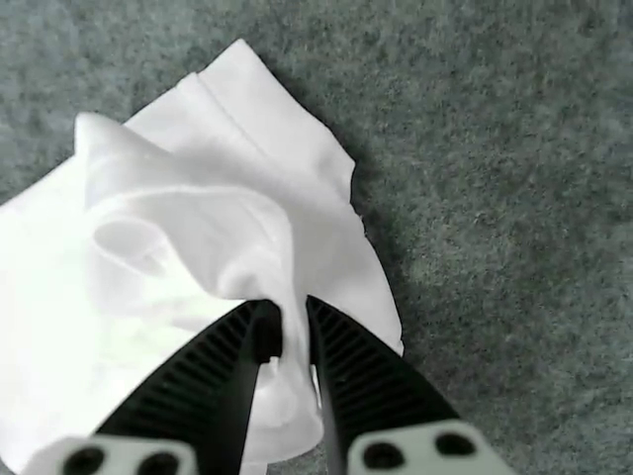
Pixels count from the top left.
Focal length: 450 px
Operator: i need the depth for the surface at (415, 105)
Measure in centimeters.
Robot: ~15.7 cm
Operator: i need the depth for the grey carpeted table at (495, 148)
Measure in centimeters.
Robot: ~16.1 cm
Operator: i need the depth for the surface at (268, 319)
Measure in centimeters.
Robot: ~11.8 cm
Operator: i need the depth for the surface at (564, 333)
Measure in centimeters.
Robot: ~18.3 cm
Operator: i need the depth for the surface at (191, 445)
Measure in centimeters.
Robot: ~7.7 cm
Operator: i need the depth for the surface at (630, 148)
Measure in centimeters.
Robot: ~16.2 cm
